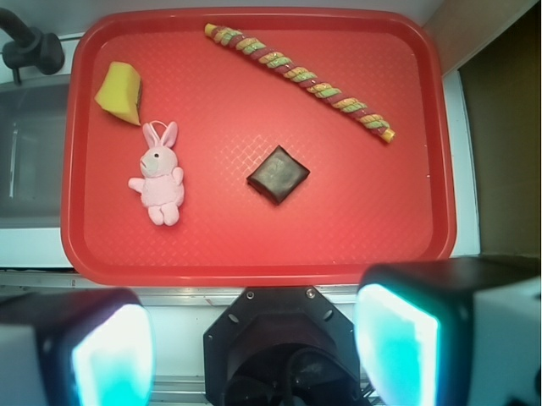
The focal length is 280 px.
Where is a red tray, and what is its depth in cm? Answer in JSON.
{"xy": [254, 255], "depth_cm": 29.1}
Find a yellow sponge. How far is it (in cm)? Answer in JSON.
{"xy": [119, 91], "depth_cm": 27.2}
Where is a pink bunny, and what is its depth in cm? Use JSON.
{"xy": [157, 175], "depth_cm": 26.8}
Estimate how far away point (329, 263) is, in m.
0.292
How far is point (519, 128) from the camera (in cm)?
24.4
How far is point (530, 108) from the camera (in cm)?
22.8
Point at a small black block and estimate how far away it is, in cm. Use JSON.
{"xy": [279, 173], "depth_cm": 27.4}
